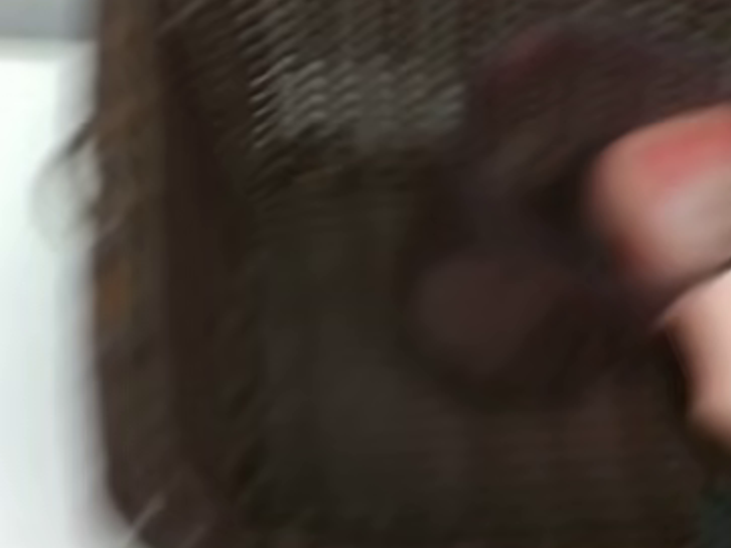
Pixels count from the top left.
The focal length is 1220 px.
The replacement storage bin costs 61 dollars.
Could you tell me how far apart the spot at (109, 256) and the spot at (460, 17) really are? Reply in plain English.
125 millimeters
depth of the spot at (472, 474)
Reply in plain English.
About 337 millimeters from the camera.
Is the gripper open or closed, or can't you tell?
Can't tell from this view
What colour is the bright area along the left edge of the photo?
The bright area on the left is white.
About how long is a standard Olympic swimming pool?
50 metres
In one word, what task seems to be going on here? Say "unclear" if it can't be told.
Unclear
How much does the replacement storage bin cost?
The replacement storage bin costs 61 dollars.
